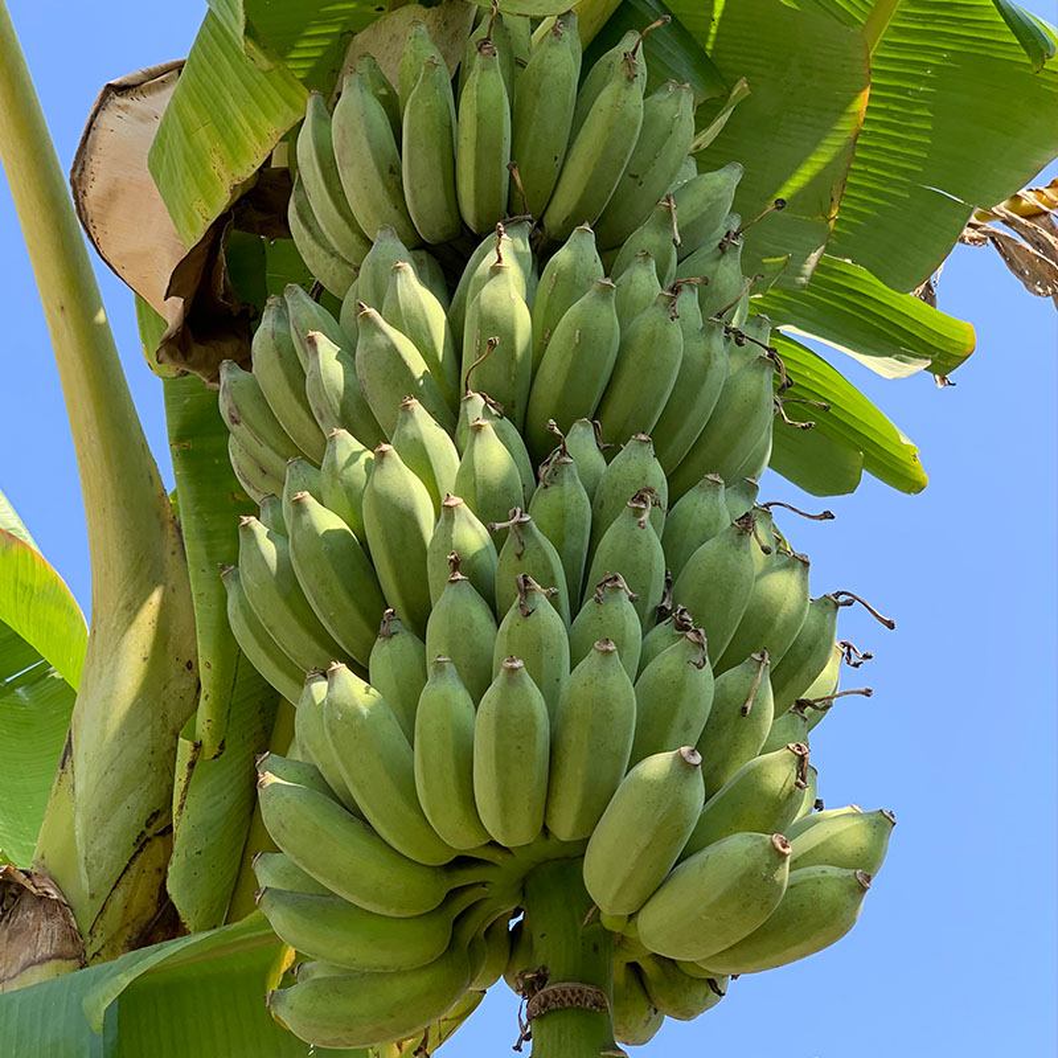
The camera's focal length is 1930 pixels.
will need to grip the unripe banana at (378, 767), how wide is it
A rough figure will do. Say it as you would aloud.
four centimetres
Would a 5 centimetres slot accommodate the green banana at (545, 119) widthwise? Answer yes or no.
yes
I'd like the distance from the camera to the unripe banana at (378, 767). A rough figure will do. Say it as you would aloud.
ninety-five centimetres
